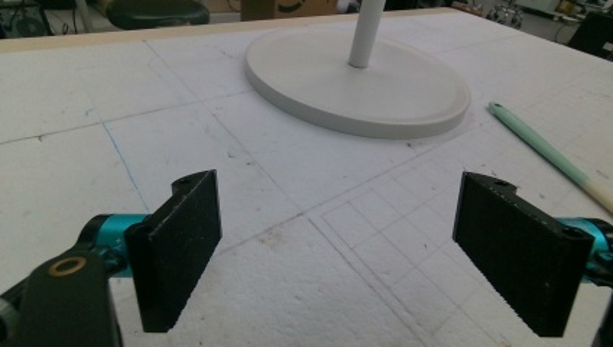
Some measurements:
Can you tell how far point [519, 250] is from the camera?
7.4 cm
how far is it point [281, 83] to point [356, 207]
12.5 cm
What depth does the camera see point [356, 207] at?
17.0 cm
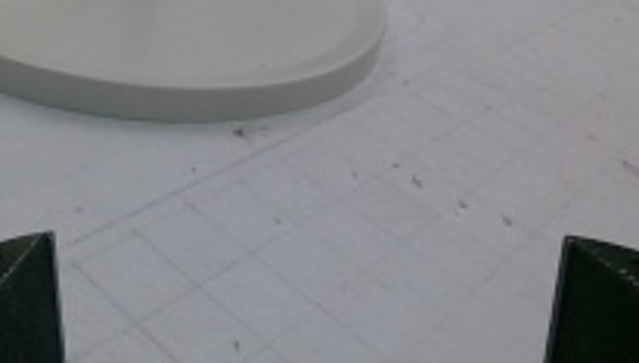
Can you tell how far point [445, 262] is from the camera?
19.4 cm
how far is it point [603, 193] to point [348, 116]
9.1 cm
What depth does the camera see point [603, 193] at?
24.4 cm
